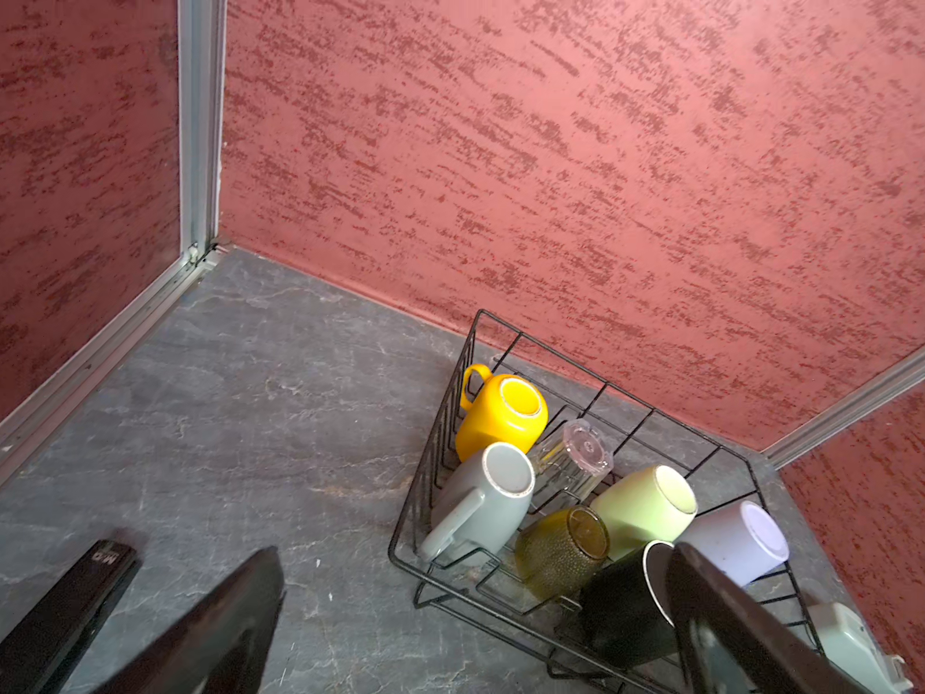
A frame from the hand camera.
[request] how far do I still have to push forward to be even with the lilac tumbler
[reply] 8.7 in
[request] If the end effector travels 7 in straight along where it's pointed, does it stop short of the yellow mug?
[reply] yes
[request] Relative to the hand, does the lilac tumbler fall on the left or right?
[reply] right
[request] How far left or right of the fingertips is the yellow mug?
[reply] right by 1.3 in
